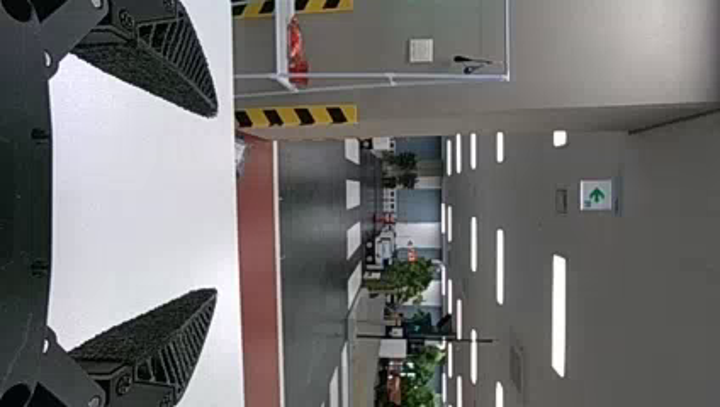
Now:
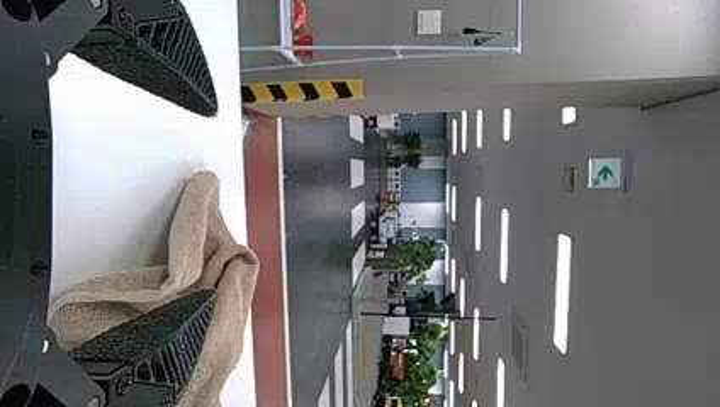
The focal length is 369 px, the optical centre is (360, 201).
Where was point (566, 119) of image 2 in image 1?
[557, 142]
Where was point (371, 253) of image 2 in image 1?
[367, 274]
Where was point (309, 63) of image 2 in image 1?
[304, 90]
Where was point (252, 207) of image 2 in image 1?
[247, 230]
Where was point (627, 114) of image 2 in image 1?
[616, 137]
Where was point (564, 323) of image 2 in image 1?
[562, 344]
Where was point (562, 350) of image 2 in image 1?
[561, 373]
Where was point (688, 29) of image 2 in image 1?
[668, 59]
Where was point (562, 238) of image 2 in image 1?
[557, 258]
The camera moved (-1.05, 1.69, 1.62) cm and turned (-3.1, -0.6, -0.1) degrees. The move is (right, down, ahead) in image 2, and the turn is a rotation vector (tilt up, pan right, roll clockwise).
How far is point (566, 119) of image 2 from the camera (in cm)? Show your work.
In image 1: (557, 142)
Lens distortion: small
Corrected for the turn = (557, 142) rotated by (3.1, 0.6, 0.1) degrees = (564, 121)
Disparity in x = 564 - 566 = -2 px, too small to triangulate
Depth by eye ~ 373.3 cm
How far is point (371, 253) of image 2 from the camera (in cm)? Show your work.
In image 1: (367, 274)
Lens distortion: small
Corrected for the turn = (367, 274) rotated by (3.1, 0.6, 0.1) degrees = (371, 253)
Disparity in x = 371 - 371 = 0 px, too small to triangulate
Depth by eye ~ 937.4 cm
